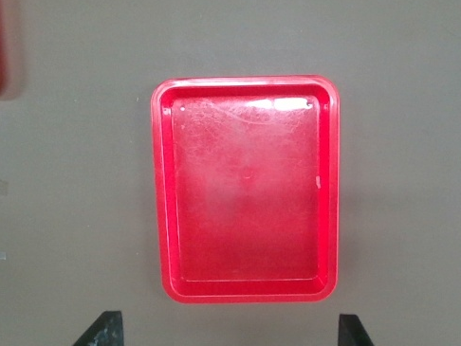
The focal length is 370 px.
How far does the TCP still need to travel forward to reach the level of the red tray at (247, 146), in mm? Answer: 401 mm
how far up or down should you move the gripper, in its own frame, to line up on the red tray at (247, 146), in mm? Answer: Up: 77 mm
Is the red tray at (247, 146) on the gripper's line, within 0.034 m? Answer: No
